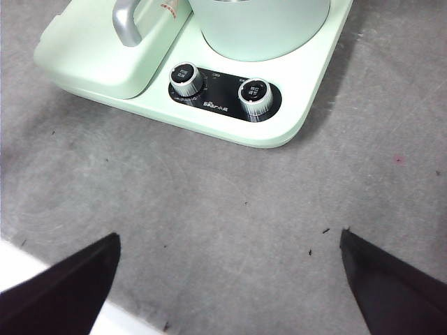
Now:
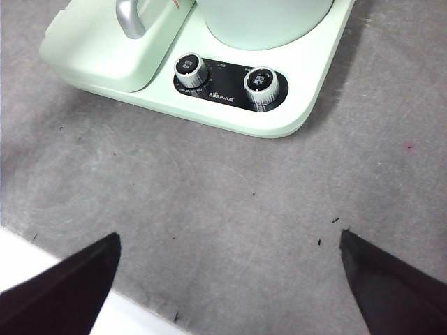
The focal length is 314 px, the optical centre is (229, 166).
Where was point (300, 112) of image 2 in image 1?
[293, 123]
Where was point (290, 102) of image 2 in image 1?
[284, 112]
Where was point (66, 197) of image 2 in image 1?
[57, 202]
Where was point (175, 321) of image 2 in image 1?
[165, 330]
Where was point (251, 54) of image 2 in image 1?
[246, 65]
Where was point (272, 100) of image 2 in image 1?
[266, 110]
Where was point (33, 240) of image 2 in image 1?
[21, 245]
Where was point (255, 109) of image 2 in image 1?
[249, 119]
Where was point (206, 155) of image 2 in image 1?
[199, 163]
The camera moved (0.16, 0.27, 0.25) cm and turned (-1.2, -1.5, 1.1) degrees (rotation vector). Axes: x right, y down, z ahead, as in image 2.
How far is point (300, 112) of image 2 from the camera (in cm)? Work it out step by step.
Match in image 1: (293, 123)
Lens distortion: small
Without the rotation = (293, 123) rotated by (1.2, 1.5, -1.1) degrees = (301, 115)
Parallax in y = 115 − 112 = 3 px, too small to triangulate
Estimated depth ≈ 30.7 cm
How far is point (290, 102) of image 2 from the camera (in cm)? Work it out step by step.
Match in image 1: (284, 112)
Lens distortion: small
Without the rotation = (284, 112) rotated by (1.2, 1.5, -1.1) degrees = (292, 104)
Parallax in x = 292 − 290 = 2 px, too small to triangulate
Estimated depth ≈ 31.3 cm
